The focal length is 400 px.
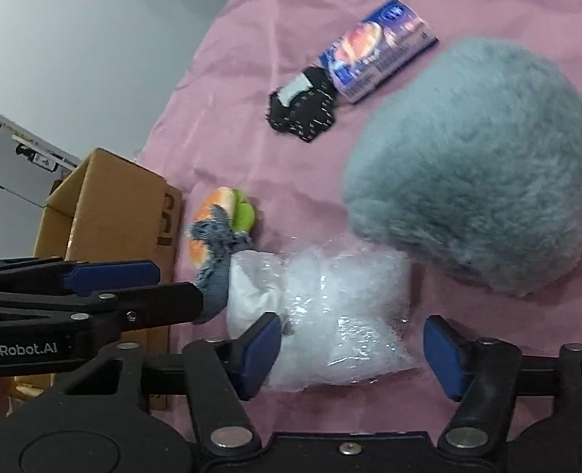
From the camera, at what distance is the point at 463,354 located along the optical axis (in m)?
0.088

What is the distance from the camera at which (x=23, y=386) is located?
0.310 meters

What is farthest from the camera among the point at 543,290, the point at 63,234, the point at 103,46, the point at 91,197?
the point at 103,46

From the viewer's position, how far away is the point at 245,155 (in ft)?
1.025

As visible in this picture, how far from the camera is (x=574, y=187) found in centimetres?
8.8

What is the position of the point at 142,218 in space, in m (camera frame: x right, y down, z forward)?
(-0.125, -0.014, 0.319)

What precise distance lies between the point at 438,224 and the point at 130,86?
1.456 metres

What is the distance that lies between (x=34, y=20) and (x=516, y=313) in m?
1.495

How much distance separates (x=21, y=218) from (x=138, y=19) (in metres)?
1.552

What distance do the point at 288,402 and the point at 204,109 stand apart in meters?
0.317

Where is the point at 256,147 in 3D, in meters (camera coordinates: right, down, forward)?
(-0.028, -0.068, 0.305)

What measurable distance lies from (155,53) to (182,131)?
1.133 m

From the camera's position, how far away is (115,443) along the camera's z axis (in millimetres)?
54

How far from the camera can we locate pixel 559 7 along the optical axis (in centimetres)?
15.7

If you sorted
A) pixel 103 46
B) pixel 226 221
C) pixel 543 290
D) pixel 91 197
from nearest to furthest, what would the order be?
pixel 543 290 → pixel 226 221 → pixel 91 197 → pixel 103 46

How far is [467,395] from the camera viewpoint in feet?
0.224

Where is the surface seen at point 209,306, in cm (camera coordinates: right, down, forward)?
(-4.6, 3.9, 22.1)

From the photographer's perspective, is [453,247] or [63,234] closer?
[453,247]

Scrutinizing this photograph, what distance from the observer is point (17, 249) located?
2.105 meters

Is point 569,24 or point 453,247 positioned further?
point 569,24

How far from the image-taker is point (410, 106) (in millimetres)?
103

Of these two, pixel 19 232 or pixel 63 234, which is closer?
pixel 63 234

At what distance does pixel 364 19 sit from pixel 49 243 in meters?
0.385
